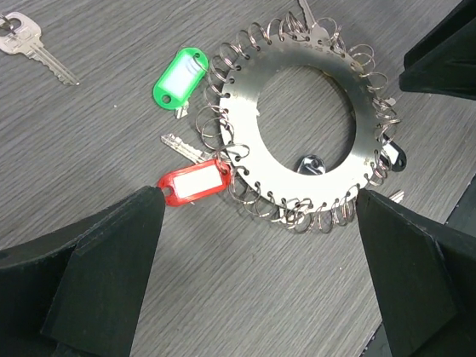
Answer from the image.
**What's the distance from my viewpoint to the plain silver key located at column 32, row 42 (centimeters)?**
Roughly 19.4 cm

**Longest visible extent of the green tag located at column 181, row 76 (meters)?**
Roughly 0.049 m

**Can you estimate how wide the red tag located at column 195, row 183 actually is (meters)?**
Roughly 0.022 m

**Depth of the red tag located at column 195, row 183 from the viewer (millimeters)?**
Roughly 216 mm

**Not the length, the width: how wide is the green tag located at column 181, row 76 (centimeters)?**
Roughly 2.2 cm

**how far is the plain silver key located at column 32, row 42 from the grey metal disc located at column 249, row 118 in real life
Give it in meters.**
Roughly 0.139 m

